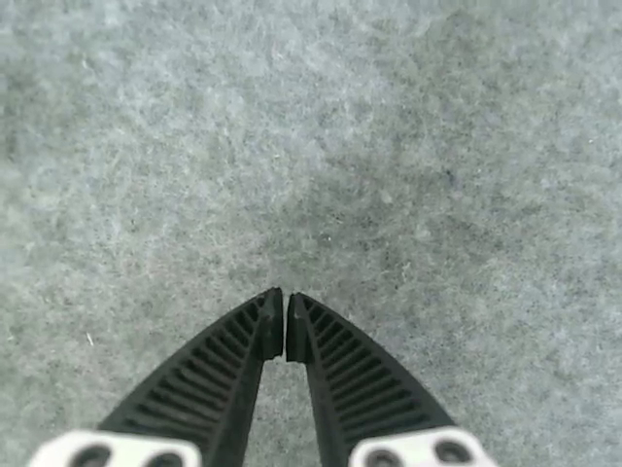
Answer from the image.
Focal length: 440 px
**how far away is the spot at [162, 28] from the camera in this shot
Measure in inches. Return JSON.**
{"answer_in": 5.6}

**how far away is the spot at [216, 54] from the camera in this shot
Measure in inches. Return JSON.**
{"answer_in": 5.6}

**how far away is the spot at [571, 205] from the camera in this shot
Measure in inches. Return JSON.**
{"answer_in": 6.2}

